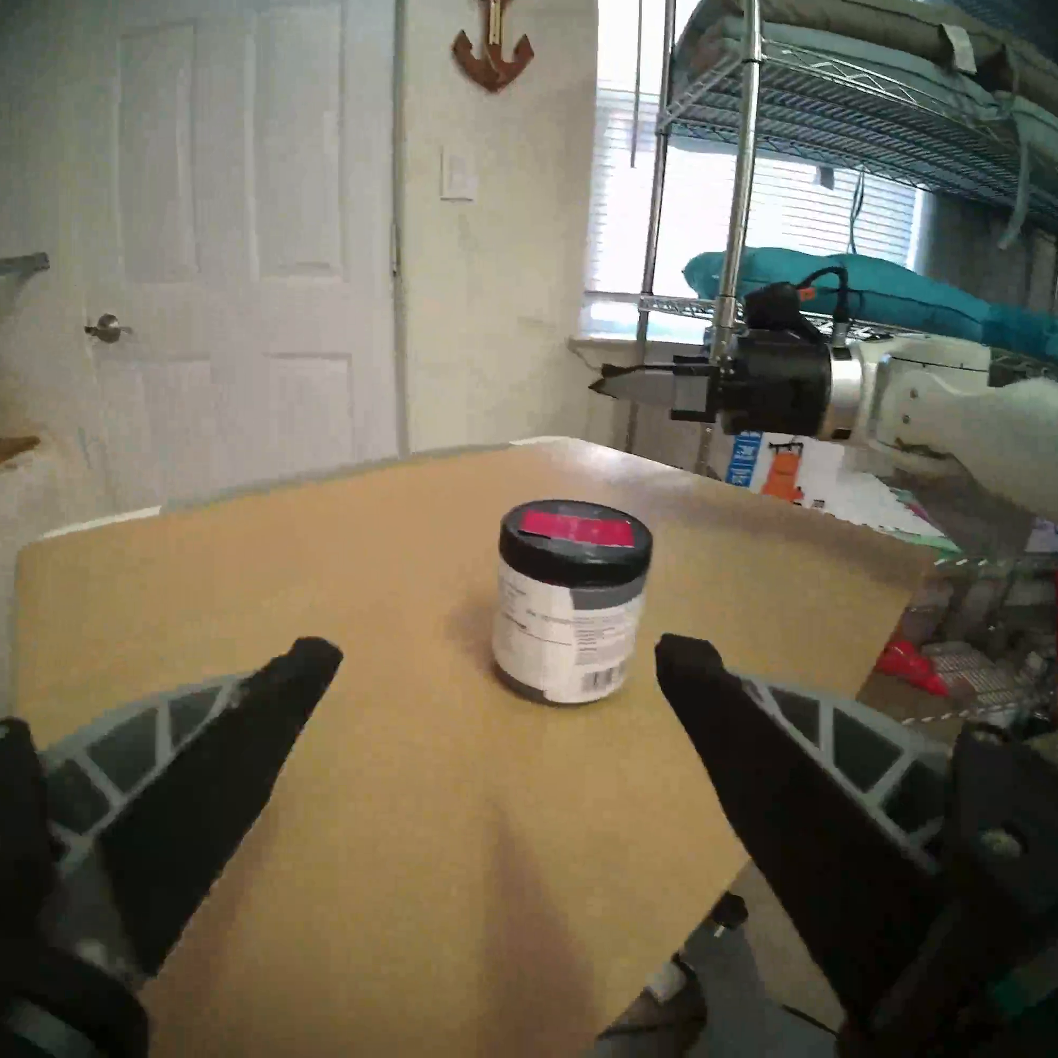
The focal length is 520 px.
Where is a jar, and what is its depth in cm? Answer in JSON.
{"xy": [570, 612], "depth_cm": 22.3}
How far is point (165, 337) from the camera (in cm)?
119.1
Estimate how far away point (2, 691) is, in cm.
105.1
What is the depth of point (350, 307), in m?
1.181
